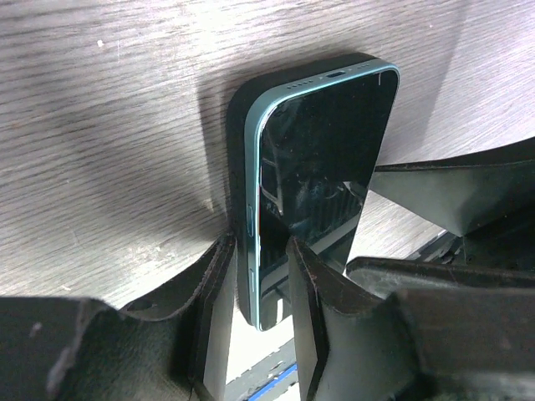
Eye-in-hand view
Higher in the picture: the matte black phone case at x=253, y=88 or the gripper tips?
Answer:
the matte black phone case at x=253, y=88
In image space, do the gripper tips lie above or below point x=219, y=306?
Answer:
above
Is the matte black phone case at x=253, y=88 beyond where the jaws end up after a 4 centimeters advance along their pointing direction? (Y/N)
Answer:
N
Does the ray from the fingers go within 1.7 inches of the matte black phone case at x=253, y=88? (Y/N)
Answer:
N
